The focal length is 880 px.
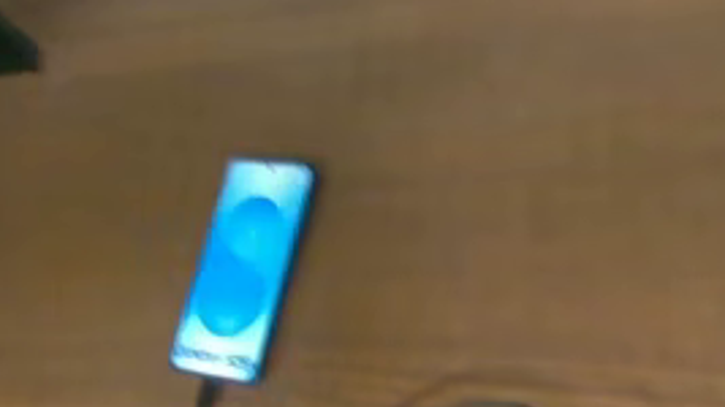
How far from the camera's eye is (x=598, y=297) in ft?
1.686

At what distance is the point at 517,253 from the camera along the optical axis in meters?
0.549

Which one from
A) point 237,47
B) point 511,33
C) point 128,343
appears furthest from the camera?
point 237,47

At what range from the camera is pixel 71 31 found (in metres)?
0.823

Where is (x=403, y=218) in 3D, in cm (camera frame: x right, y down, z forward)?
(2.9, 1.0, 59.6)

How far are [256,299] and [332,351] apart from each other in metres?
0.068

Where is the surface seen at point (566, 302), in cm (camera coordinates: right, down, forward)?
(12.4, 6.0, 52.1)

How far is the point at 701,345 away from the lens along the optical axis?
47.7cm

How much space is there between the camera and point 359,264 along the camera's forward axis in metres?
0.597

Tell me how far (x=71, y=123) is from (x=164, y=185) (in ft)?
0.419

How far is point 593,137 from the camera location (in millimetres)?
556

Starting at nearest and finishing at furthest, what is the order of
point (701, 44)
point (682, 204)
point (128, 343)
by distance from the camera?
point (682, 204) → point (701, 44) → point (128, 343)

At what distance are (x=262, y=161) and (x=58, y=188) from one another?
7.76 inches

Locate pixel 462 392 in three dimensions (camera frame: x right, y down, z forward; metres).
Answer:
(0.062, 0.115, 0.530)

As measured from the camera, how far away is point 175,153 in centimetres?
71.0

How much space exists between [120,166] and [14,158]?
0.391ft

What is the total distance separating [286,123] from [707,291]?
13.08 inches

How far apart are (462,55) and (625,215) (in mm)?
174

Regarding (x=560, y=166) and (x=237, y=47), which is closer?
(x=560, y=166)

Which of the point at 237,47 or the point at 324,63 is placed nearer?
the point at 324,63

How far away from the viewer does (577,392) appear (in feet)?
1.636

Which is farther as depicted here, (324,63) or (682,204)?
(324,63)

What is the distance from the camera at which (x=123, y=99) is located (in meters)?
0.759
